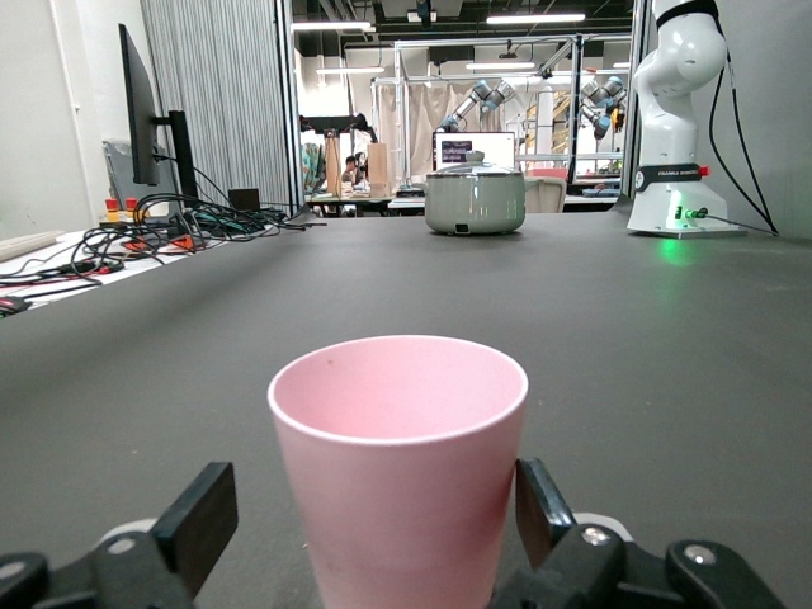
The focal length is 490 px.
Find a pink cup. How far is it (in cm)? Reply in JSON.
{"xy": [399, 428], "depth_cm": 17.5}
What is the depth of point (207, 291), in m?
0.647
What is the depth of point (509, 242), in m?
1.015
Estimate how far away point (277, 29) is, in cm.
164.5
